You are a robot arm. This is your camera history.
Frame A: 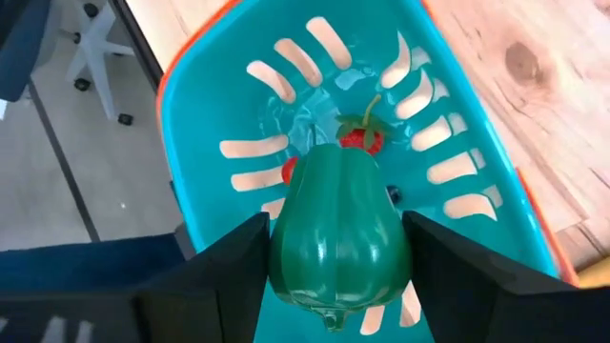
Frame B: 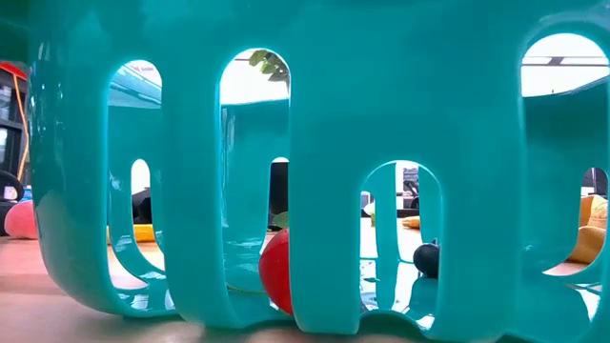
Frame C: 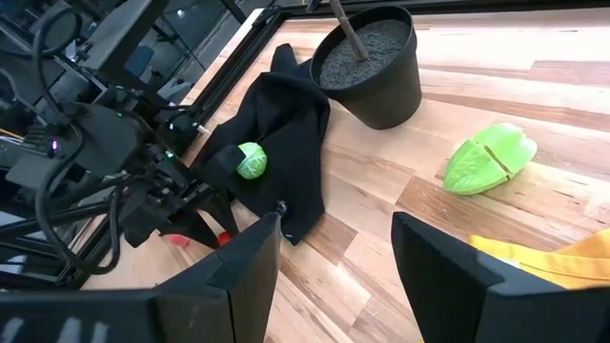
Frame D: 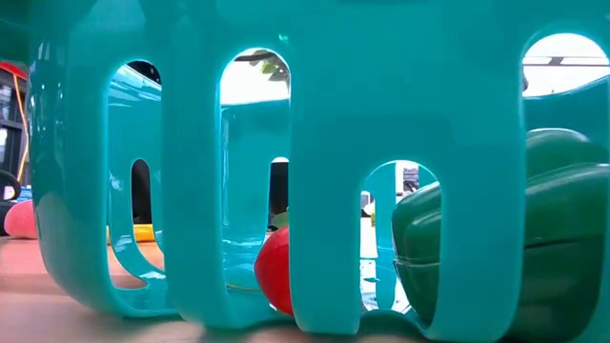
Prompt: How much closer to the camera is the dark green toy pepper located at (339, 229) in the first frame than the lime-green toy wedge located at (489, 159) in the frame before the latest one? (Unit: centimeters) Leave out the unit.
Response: 17.2

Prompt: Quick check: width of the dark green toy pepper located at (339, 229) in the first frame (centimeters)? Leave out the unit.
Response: 4.1

